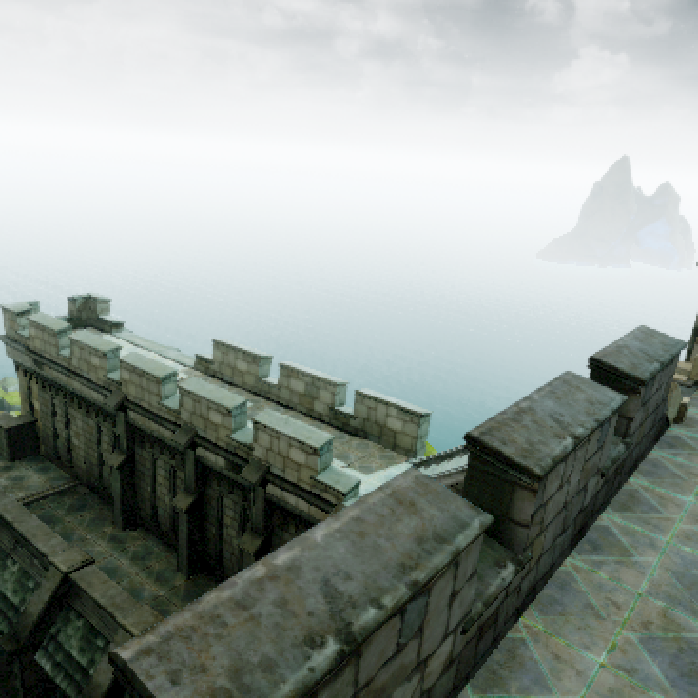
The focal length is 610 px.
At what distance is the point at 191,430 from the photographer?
1697cm

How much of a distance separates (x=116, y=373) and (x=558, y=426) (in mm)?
16937

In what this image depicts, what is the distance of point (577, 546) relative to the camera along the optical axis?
260 inches

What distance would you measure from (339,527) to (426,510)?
25.9 inches

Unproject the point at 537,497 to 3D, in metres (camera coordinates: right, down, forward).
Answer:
(1.48, 1.20, 4.86)

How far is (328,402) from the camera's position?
60.2 ft

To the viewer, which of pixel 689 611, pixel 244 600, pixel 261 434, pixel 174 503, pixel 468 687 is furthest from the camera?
pixel 174 503

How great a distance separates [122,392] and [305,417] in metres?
5.88

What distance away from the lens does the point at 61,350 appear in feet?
69.6

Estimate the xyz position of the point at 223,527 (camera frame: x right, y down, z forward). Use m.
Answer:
(-3.70, 5.27, 17.46)

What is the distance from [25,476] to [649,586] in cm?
2270

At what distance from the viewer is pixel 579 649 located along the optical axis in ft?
16.9

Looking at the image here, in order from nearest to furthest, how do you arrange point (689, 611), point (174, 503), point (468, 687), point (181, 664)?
point (181, 664), point (468, 687), point (689, 611), point (174, 503)

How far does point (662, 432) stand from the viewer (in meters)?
9.68

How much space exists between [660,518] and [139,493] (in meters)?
16.9

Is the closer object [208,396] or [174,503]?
[208,396]

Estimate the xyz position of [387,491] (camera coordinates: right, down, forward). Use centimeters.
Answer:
(24, 95, 398)

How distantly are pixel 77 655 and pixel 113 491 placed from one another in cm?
529

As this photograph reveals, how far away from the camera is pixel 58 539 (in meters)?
18.3

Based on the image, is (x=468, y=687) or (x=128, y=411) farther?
(x=128, y=411)

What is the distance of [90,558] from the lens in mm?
17291

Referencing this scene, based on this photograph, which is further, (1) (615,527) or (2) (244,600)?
(1) (615,527)

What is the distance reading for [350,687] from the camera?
3.02 m
